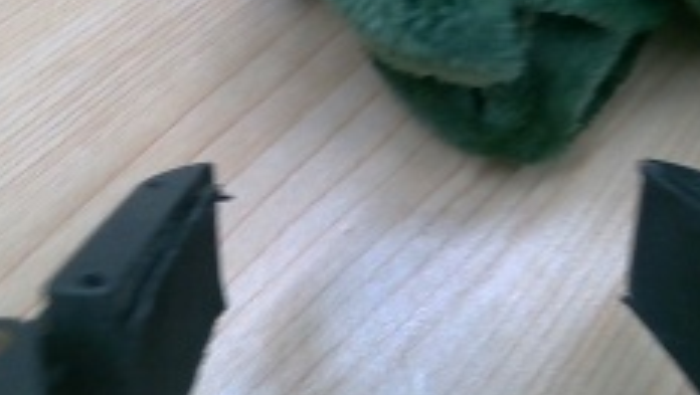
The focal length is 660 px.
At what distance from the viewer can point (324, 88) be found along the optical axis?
0.155 meters

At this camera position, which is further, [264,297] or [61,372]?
[264,297]

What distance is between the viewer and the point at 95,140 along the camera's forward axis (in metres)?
0.156

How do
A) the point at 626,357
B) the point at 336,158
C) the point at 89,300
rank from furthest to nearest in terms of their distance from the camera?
the point at 336,158 → the point at 626,357 → the point at 89,300

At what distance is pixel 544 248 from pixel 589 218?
1.2 centimetres

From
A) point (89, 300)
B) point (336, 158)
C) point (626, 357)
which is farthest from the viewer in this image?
point (336, 158)

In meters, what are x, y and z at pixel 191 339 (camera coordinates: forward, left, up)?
(0.087, 0.021, -0.019)

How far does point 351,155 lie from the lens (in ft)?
0.484

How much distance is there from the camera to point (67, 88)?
16.2 centimetres

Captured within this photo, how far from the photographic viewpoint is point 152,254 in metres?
0.077

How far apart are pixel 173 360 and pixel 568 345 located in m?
0.080

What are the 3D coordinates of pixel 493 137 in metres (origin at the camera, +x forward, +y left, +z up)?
(0.128, -0.028, 0.012)

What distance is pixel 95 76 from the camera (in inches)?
6.40

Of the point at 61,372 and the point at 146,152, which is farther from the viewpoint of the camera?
the point at 146,152

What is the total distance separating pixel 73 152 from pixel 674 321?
0.131m

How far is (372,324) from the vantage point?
133 millimetres

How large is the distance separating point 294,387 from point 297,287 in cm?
2.0

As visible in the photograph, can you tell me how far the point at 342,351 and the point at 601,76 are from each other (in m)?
0.074

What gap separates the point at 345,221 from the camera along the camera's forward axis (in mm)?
142

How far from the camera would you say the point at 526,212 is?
0.455 feet

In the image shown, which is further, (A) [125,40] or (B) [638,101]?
(A) [125,40]

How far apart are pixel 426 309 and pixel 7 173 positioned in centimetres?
10.3

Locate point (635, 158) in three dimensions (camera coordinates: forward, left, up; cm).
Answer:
(14.0, -6.2, 0.9)
